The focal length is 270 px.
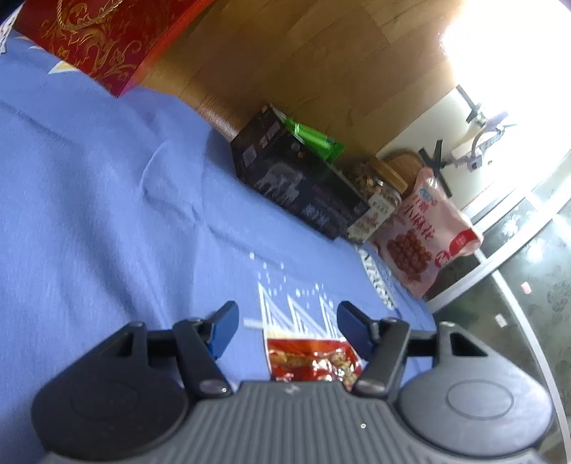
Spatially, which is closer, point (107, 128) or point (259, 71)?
point (107, 128)

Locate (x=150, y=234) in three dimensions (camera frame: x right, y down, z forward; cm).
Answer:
(-8.4, -0.6, 14.3)

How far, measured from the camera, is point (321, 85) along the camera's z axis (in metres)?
0.37

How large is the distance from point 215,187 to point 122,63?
0.563 feet

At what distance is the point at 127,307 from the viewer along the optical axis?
0.10 meters

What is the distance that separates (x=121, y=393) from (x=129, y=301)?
66 mm

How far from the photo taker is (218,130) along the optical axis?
1.213 ft

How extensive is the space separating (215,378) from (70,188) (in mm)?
129

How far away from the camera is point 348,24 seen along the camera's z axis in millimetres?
289

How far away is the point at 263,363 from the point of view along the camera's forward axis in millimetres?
152

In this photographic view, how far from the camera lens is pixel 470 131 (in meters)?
0.48

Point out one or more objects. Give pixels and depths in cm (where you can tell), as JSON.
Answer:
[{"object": "pink bag", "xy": [425, 232], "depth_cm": 52.4}, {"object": "nut jar", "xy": [378, 186], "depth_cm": 43.6}, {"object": "red gift box", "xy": [107, 36]}, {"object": "green packet", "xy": [314, 137], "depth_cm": 29.3}, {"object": "dark snack box", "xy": [300, 186], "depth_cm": 33.2}, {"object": "blue cloth", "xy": [107, 232], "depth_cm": 11.4}]

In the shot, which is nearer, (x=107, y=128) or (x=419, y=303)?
(x=107, y=128)

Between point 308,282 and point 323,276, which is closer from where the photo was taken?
point 308,282

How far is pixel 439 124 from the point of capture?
18.30 inches

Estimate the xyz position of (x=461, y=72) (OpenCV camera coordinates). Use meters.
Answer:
(0.342, -0.346, 0.365)

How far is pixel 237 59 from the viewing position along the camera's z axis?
309 mm

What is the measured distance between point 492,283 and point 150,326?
2.590 feet
